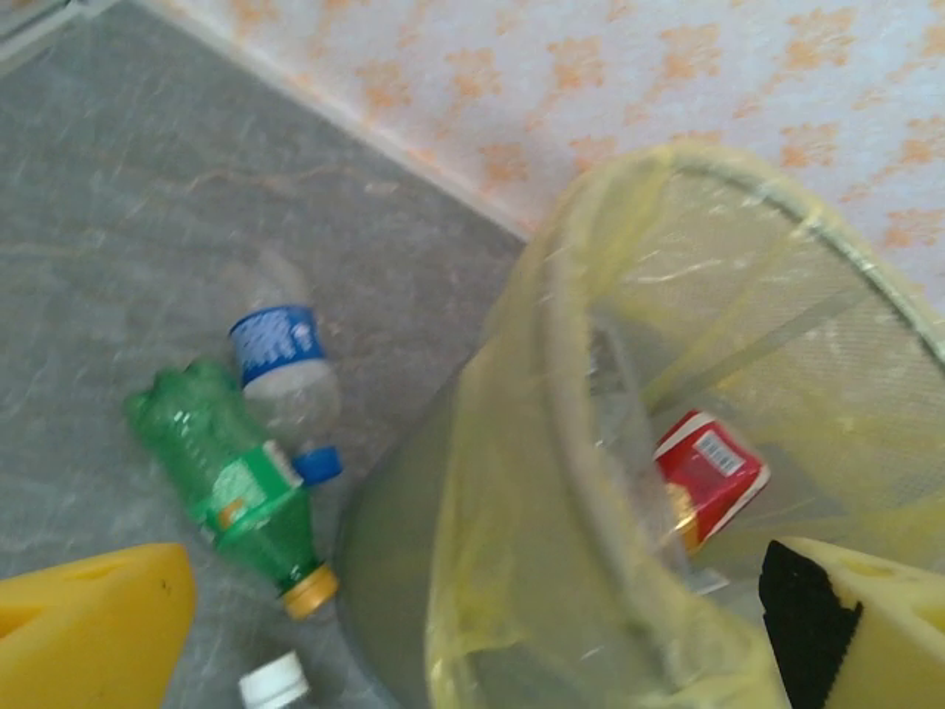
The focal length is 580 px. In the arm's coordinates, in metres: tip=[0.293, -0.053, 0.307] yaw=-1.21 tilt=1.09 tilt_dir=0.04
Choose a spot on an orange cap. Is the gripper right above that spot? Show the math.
Orange cap: pixel (303, 598)
Spot straight below the gripper: (195, 666)
Error right in the picture ≈ 0.044 m
Error up in the picture ≈ 0.034 m
Picture right, in the arm's axes = (cos(yaw), sin(yaw)) = (cos(-1.21), sin(-1.21)) = (0.353, -0.936)
Picture up, in the arm's axes = (-sin(yaw), cos(yaw)) = (0.936, 0.353)
Move = error right * picture right + error up * picture up = 0.044 * (0.353, -0.936) + 0.034 * (0.936, 0.353) = (0.047, -0.029) m
New position = tip + move = (0.293, -0.053) + (0.047, -0.029) = (0.340, -0.082) m
Length of the move = sqrt(0.047^2 + (-0.029)^2) = 0.055 m
Lined up (within 0.02 m)? 0.055 >= 0.02, so no
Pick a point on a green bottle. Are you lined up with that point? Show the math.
Green bottle: pixel (241, 491)
Spot straight below the gripper: (195, 666)
Error right in the picture ≈ -0.003 m
Error up in the picture ≈ 0.081 m
Picture right, in the arm's axes = (cos(yaw), sin(yaw)) = (cos(-1.21), sin(-1.21)) = (0.353, -0.936)
Picture up, in the arm's axes = (-sin(yaw), cos(yaw)) = (0.936, 0.353)
Move = error right * picture right + error up * picture up = -0.003 * (0.353, -0.936) + 0.081 * (0.936, 0.353) = (0.075, 0.031) m
New position = tip + move = (0.293, -0.053) + (0.075, 0.031) = (0.368, -0.022) m
Length of the move = sqrt(0.075^2 + 0.031^2) = 0.081 m
Lined up (within 0.02 m)? 0.081 >= 0.02, so no
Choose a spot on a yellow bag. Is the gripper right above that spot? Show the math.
Yellow bag: pixel (756, 310)
Spot straight below the gripper: (195, 666)
Error right in the picture ≈ 0.217 m
Error up in the picture ≈ 0.168 m
Picture right, in the arm's axes = (cos(yaw), sin(yaw)) = (cos(-1.21), sin(-1.21)) = (0.353, -0.936)
Picture up, in the arm's axes = (-sin(yaw), cos(yaw)) = (0.936, 0.353)
Move = error right * picture right + error up * picture up = 0.217 * (0.353, -0.936) + 0.168 * (0.936, 0.353) = (0.234, -0.144) m
New position = tip + move = (0.293, -0.053) + (0.234, -0.144) = (0.527, -0.197) m
Length of the move = sqrt(0.234^2 + (-0.144)^2) = 0.275 m
Lined up (within 0.02 m)? 0.275 >= 0.02, so no
